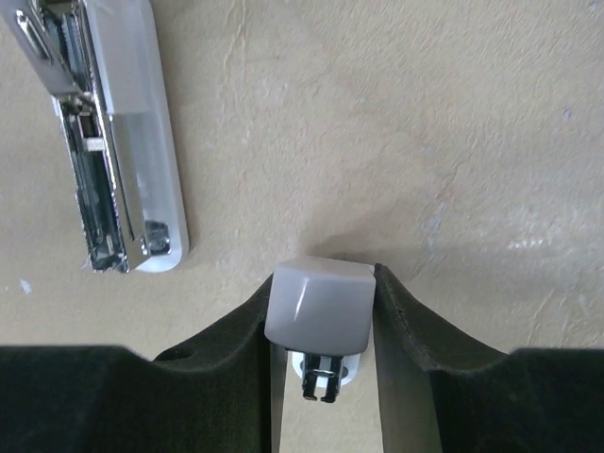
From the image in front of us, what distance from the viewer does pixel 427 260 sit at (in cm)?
15.3

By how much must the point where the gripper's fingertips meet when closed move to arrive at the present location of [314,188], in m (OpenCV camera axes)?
(-0.006, -0.032, 0.006)

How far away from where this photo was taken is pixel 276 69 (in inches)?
5.72

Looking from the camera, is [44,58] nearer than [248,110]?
Yes

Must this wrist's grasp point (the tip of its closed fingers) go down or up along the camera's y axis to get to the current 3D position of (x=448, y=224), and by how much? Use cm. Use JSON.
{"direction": "up", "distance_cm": 1.9}

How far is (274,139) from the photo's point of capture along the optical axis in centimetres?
15.3

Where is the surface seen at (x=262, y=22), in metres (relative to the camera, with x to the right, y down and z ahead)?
(-0.013, -0.069, 0.142)

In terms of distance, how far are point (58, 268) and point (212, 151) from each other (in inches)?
3.79

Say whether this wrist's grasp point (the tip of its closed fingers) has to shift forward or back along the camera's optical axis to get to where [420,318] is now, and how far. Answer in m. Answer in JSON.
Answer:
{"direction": "back", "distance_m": 0.056}

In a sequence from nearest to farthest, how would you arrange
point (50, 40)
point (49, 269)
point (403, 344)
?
point (403, 344) → point (50, 40) → point (49, 269)

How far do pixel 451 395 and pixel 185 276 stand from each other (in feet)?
0.492

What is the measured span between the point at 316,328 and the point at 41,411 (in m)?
0.074

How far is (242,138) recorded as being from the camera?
0.156 meters

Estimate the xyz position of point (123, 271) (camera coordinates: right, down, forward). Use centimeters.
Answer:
(-6.2, 1.6, 14.8)

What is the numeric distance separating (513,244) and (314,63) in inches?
3.79

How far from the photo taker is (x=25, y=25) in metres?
0.117

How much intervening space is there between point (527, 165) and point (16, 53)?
19.4cm

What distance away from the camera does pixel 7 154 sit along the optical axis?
181 millimetres

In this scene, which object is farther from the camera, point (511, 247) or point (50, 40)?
point (511, 247)

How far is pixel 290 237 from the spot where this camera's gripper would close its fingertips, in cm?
2.5

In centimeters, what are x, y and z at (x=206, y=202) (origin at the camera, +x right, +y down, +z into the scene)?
(-3.8, -0.9, 16.7)

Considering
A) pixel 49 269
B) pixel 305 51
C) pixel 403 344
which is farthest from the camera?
pixel 49 269

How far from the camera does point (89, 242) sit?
147 mm

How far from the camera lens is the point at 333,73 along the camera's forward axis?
141 millimetres

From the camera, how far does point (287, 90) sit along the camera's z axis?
0.146 m

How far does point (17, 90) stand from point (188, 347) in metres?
0.150

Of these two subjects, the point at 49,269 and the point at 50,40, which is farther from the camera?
the point at 49,269
